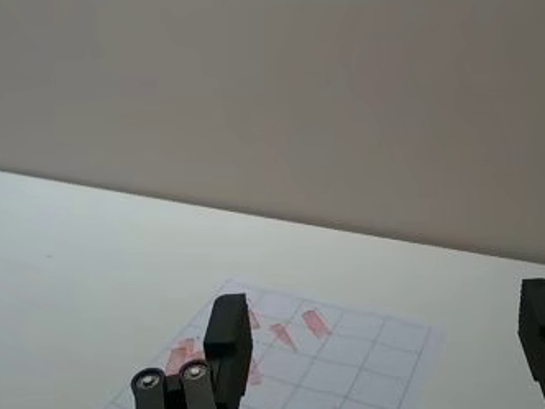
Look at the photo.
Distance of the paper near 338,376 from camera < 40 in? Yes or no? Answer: Yes
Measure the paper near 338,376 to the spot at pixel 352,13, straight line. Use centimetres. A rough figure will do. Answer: 31
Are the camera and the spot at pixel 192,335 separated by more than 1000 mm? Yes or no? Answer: No
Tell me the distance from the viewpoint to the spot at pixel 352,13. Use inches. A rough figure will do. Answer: 23
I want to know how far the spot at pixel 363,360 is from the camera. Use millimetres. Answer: 517
